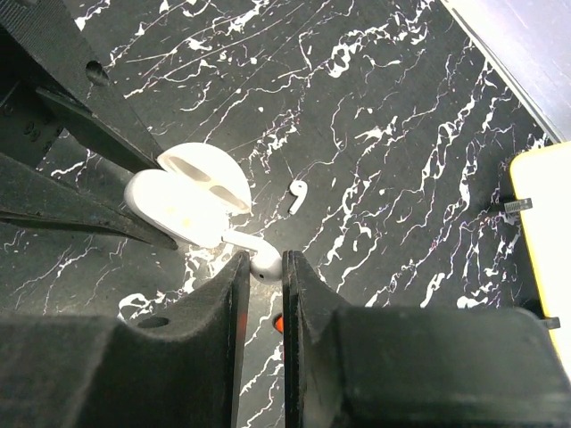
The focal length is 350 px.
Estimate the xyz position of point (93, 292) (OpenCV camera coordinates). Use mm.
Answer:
(-152, 60, 274)

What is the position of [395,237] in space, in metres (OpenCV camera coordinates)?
(0.119, 0.022, 0.383)

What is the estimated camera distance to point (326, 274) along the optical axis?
349 millimetres

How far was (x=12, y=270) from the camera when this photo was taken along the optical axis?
0.257m

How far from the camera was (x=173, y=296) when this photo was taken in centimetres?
29.6

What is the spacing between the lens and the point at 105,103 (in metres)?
0.133

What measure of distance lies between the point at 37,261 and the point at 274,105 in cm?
24.1

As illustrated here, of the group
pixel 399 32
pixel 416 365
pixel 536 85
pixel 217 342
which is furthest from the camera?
pixel 536 85

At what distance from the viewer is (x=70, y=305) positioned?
0.268m

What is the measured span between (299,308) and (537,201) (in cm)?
44.5

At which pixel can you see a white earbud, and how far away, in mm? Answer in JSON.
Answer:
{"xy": [265, 261], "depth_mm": 147}

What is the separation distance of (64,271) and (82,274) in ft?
0.041

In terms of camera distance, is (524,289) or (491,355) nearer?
(491,355)

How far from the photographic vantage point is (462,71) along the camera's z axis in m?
0.443

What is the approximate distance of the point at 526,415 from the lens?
0.094ft

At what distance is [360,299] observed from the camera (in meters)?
0.360

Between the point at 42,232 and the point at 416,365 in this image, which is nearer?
the point at 416,365

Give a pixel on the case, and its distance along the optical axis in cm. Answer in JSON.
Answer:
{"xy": [183, 209], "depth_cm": 15.3}

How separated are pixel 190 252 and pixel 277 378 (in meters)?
0.140
